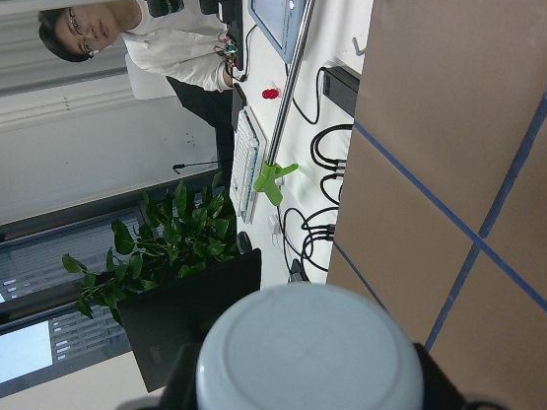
[INFO] camera range to pixel [70, 101] (inches): 128
[INFO] pixel [12, 145] depth (from camera) (inches): 129
[INFO] Euclidean distance pixel [329, 229] to pixel [12, 145] (inches): 124
[INFO] relative depth pixel [56, 391] wrt pixel [329, 229] (inches): 60
[INFO] depth reading for pixel [360, 52] (inches): 27
